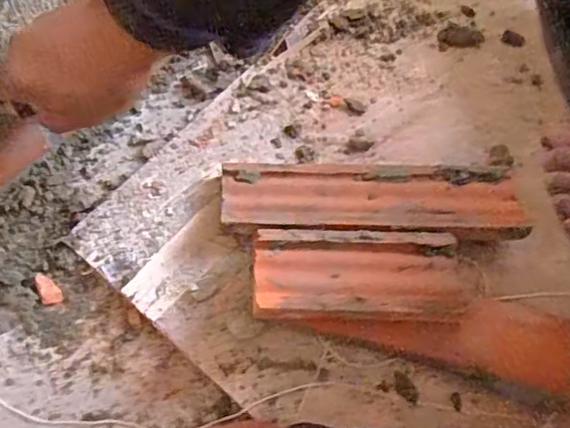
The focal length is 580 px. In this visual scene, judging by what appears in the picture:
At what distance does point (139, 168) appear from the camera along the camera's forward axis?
48.6 centimetres

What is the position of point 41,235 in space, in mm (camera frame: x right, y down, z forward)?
(-200, 17, 467)

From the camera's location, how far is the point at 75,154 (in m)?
0.497

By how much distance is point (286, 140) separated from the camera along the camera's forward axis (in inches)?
19.76

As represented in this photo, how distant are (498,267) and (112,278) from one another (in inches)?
11.77

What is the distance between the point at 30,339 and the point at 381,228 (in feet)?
0.907

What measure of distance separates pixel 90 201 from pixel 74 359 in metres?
0.128

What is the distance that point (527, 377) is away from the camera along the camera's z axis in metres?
0.432

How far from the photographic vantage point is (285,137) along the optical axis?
0.504 metres

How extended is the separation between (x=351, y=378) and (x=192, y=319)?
0.400 feet

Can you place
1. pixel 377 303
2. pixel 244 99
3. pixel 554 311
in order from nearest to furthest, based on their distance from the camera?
1. pixel 377 303
2. pixel 554 311
3. pixel 244 99

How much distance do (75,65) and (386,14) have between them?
0.336 m

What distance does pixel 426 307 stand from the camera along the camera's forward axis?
1.365ft

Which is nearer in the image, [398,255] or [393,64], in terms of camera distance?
[398,255]

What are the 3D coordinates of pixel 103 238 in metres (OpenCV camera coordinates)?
(-0.144, 0.019, 0.457)

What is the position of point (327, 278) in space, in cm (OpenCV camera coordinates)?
(2.9, 4.5, 41.9)

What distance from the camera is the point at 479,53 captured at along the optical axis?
55.4 centimetres

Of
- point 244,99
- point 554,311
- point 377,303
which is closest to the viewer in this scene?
point 377,303

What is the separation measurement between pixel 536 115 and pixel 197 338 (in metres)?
0.350

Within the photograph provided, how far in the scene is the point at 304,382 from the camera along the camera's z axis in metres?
0.423

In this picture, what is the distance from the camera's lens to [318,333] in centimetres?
43.5

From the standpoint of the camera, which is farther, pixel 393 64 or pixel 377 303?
pixel 393 64

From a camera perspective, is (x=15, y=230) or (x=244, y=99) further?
(x=244, y=99)
